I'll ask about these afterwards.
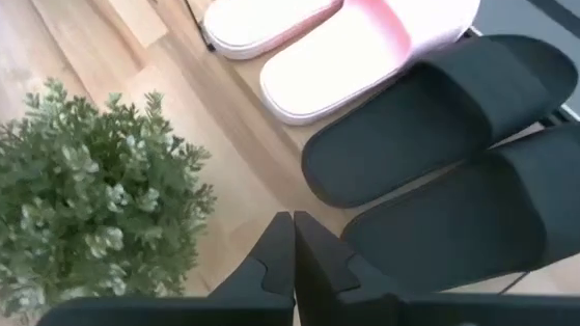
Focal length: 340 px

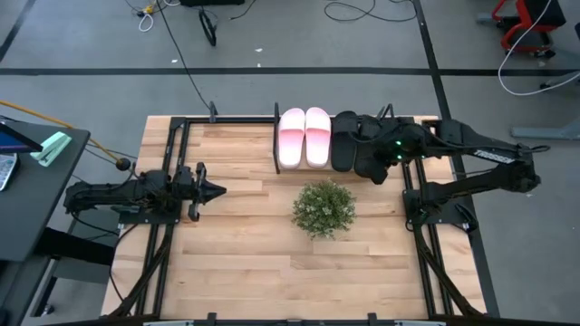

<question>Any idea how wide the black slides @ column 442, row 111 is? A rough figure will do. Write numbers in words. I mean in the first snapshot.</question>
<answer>Nine centimetres.</answer>
